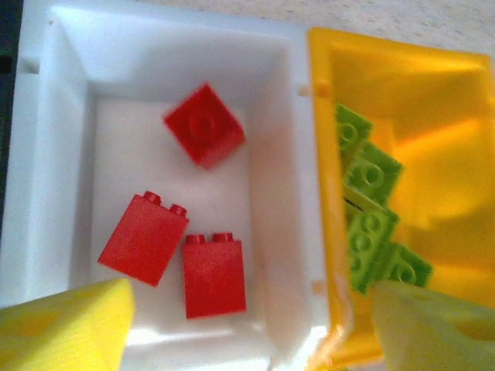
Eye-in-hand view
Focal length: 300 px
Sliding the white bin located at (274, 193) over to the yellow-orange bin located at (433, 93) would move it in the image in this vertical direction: up.
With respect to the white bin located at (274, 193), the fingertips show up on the left side of the frame.
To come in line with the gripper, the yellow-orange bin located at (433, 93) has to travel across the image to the left.
